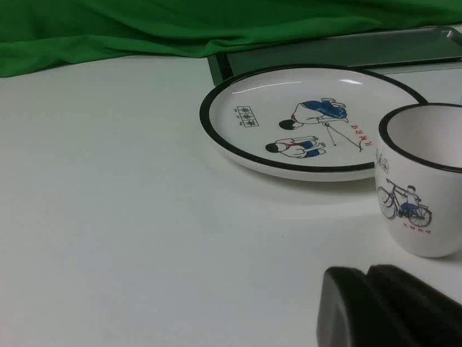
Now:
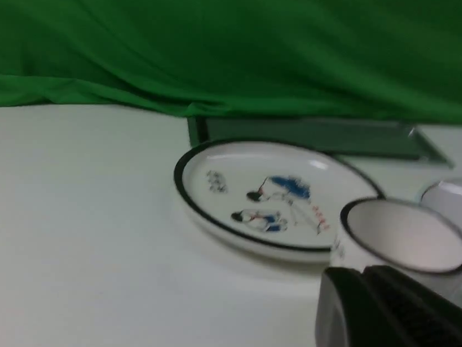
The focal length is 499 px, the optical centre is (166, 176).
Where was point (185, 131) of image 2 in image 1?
[207, 71]
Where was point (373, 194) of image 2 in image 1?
[415, 102]
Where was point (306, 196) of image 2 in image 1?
[343, 116]
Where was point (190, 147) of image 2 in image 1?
[213, 86]
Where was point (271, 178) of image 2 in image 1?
[304, 104]
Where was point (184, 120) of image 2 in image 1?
[204, 59]
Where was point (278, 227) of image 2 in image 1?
[316, 151]
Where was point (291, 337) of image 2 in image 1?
[343, 259]
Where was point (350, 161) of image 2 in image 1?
[385, 72]
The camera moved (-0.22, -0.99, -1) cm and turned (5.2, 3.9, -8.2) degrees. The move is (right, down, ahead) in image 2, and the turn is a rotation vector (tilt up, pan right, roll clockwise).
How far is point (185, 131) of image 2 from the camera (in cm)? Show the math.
Same point in image 1: (207, 71)
Lens distortion: small
With the camera's turn undone = (207, 71) rotated by (-5.2, -3.9, 8.2) degrees = (184, 122)
Disparity in y = 122 - 131 = -9 px, too small to triangulate
Estimated depth ≈ 58.6 cm
